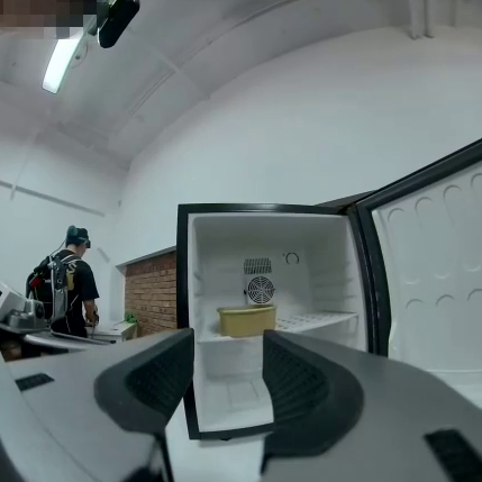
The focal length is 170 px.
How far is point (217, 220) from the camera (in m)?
0.342
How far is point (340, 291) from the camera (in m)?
0.383
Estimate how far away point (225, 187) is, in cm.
115.0
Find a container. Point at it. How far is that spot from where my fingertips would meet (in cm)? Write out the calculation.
Where the fingertips would meet: pixel (219, 330), depth ≈ 10.7 cm
Container: pixel (249, 319), depth ≈ 29.5 cm
Ahead = object depth - fingertip depth = 29.5 - 10.7 = 18.8 cm
Right of the fingertips ≈ 4.3 cm
Down from the fingertips ≈ 7.3 cm
Distance = √(ahead² + right² + down²) = √(18.8² + 4.3² + 7.3²) = 20.6 cm
